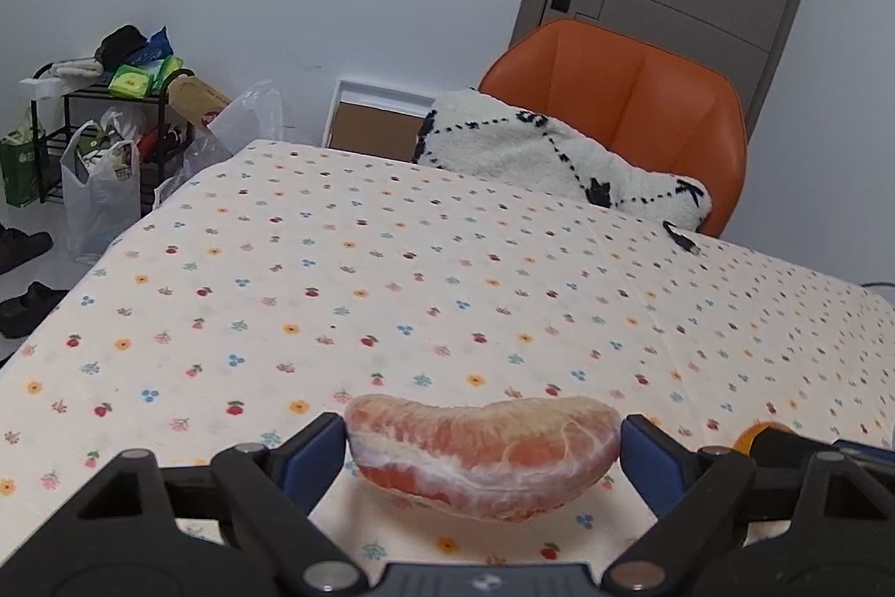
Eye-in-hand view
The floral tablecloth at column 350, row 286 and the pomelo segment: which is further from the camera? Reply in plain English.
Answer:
Of the two, the floral tablecloth and the pomelo segment, the farther is the floral tablecloth.
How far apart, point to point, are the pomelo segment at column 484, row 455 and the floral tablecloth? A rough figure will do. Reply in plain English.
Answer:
The segment joining the pomelo segment and the floral tablecloth has a length of 17 cm.
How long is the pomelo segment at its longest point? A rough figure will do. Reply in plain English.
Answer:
The estimate for the length of the pomelo segment is 7 cm.
